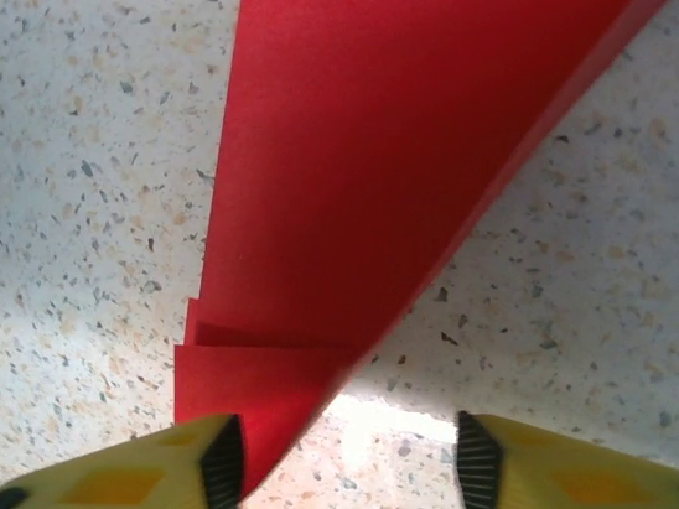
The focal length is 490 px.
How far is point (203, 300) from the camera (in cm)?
12.1
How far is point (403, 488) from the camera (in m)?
0.12
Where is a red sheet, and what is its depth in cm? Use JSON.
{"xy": [398, 83], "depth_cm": 9.8}
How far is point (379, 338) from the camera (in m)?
0.11
